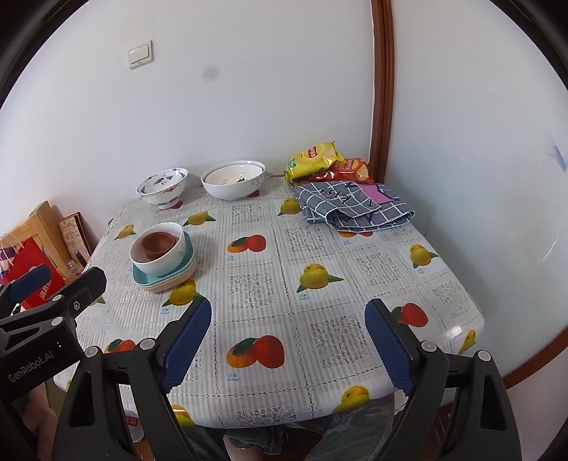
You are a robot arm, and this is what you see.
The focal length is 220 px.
Estimate how far from the lens pixel column 460, row 187 is.
Around 0.424m.
Estimate how far from the lens pixel column 393, row 345 is.
Around 0.079m.
Estimate how far from the lens pixel column 314, row 91 is.
Around 0.598m.
Estimate how far from the lens pixel column 415, row 264 is.
Around 0.400m.
